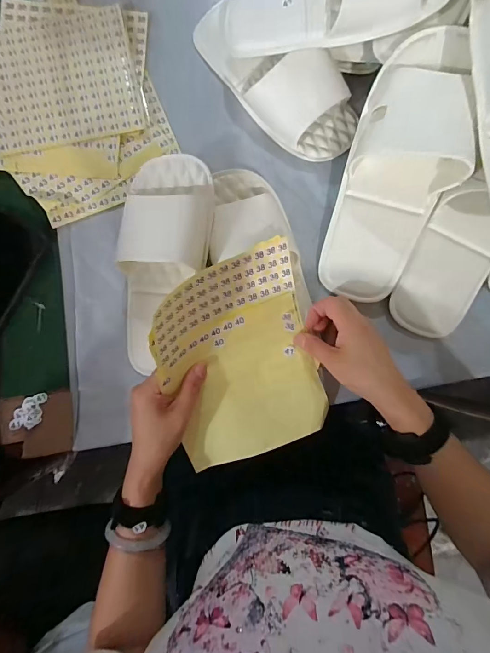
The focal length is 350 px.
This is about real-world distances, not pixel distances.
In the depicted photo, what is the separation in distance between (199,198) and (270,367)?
0.629 ft

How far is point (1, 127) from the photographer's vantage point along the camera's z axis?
0.398 meters

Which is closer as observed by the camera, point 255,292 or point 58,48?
point 255,292

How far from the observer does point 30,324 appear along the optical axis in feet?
1.272

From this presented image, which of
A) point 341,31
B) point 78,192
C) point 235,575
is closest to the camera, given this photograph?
point 235,575

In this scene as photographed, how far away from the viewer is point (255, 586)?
0.278m

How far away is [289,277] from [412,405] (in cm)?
17.3

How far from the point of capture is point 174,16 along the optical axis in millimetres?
427

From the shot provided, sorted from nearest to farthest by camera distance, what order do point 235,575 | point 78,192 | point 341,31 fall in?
1. point 235,575
2. point 341,31
3. point 78,192

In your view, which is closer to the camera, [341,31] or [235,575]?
[235,575]

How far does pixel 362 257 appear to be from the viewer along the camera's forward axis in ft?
1.315

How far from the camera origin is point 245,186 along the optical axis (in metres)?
0.403

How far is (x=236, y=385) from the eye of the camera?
38.7 cm

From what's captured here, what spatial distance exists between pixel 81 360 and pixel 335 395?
0.288 metres

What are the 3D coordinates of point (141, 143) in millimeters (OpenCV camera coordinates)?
(-122, -215, 413)

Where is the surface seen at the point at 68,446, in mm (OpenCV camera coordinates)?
(-196, 134, 393)

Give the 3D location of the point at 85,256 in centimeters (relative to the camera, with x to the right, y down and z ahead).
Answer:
(-18.0, -7.9, 39.9)

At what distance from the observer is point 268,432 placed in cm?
39.6

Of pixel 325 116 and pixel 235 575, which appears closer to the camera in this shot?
pixel 235 575

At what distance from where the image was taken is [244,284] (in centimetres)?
35.8

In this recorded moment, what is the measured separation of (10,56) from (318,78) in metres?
0.355

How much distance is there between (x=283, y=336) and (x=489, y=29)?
1.094ft

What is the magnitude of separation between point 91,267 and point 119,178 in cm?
11.0
